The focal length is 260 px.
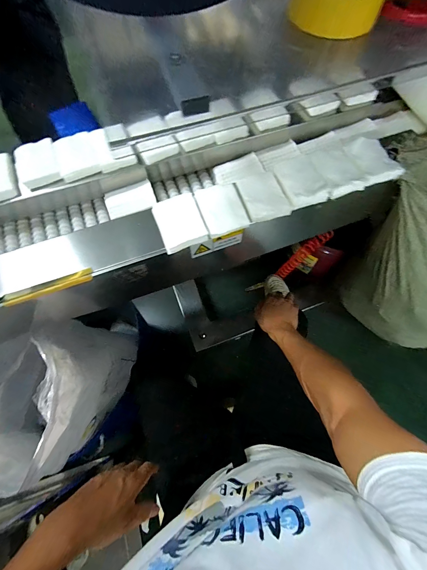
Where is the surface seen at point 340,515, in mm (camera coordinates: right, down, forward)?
(109, 197, 223)

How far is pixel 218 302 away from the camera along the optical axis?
128.0 centimetres

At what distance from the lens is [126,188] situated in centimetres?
55.9

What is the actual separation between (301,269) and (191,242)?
978mm

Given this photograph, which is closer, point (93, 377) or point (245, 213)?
point (245, 213)

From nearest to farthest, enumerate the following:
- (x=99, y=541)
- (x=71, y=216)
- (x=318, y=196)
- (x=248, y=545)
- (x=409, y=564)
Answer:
(x=409, y=564)
(x=248, y=545)
(x=99, y=541)
(x=318, y=196)
(x=71, y=216)

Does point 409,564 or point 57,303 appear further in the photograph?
point 57,303

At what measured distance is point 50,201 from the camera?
55.7 centimetres

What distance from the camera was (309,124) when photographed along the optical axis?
1.958 ft

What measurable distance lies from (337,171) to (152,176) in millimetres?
388

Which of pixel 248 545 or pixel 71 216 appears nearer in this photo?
pixel 248 545

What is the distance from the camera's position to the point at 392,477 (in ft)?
0.799

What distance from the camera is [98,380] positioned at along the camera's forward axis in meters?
0.647

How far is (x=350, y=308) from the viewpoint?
1.000 metres

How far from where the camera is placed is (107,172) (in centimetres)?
53.0

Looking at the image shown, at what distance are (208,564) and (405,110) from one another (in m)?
0.919

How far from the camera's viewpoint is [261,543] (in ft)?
0.703

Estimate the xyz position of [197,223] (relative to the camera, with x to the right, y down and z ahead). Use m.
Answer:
(-0.029, -0.107, 0.460)

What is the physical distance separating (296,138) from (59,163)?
0.515 metres

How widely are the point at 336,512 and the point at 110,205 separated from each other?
0.577 metres

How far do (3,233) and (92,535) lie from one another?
1.798 ft

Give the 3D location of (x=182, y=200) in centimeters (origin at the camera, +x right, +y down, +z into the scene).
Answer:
(-5.7, -15.5, 47.9)

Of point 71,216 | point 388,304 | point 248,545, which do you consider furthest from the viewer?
point 388,304
